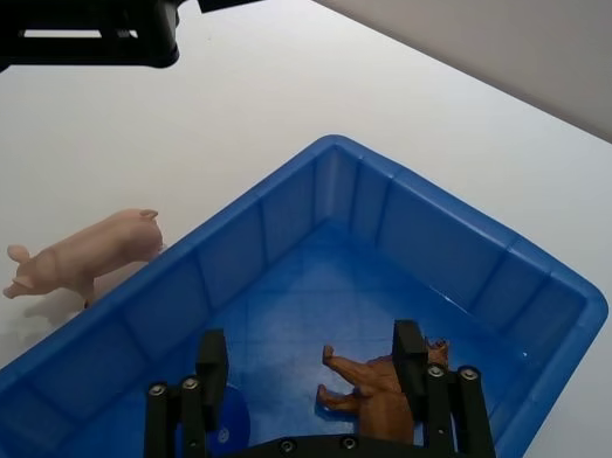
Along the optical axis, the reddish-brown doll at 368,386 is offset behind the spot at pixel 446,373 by 94 millimetres.
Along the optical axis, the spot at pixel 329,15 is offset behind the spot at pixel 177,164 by 126 millimetres.
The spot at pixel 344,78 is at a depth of 450 millimetres.
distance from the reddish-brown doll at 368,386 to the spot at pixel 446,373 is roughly 101 millimetres
